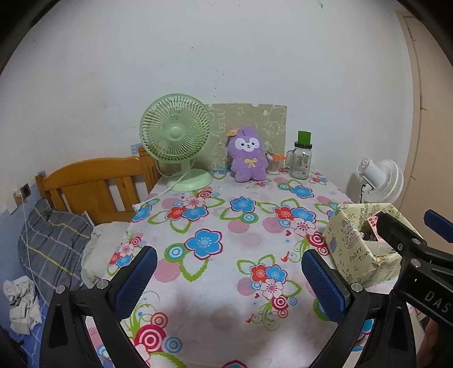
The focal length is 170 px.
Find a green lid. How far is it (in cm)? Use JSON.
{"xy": [304, 137], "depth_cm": 57.4}
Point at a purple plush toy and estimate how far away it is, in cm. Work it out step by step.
Position in the image: (249, 164)
Edge pixels: (232, 160), (262, 151)
Apparent size = sqrt((262 - 232)^2 + (160 - 151)^2) = 31 px
Physical size ≈ 11.8 cm
Depth = focal length * physical size / apparent size = 170 * 11.8 / 31 = 64.7 cm
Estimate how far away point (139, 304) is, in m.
0.23
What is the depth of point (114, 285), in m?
0.06
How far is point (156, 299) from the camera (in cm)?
24.5
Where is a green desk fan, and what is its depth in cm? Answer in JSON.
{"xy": [175, 125], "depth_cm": 43.7}
